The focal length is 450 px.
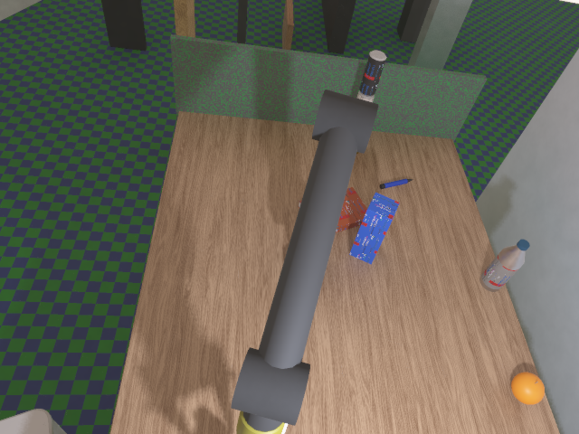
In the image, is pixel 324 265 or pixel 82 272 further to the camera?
pixel 82 272

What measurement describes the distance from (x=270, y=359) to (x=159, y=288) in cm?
62.5

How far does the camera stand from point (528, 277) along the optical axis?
1651mm

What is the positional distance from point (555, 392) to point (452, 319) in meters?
0.594

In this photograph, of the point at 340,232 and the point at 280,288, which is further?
the point at 340,232

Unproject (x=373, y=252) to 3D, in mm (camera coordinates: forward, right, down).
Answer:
(1274, 239, 102)

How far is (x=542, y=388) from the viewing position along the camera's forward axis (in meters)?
1.062

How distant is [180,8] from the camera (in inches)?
77.00

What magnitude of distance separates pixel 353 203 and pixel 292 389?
87.2 cm

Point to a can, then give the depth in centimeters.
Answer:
(373, 72), 135.8 centimeters

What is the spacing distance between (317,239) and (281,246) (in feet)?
2.091

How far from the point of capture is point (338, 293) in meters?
1.240

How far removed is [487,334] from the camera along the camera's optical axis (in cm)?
121.4

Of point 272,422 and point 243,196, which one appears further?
point 243,196

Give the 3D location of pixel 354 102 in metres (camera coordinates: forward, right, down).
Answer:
(0.739, 0.107, -0.188)

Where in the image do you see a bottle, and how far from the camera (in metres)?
[504, 266], 1.217 metres

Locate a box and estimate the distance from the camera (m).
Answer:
(374, 228), 1.204 m

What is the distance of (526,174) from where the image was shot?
5.580ft

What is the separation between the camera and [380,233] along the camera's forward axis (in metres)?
1.208

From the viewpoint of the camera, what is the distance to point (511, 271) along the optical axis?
1.219 m
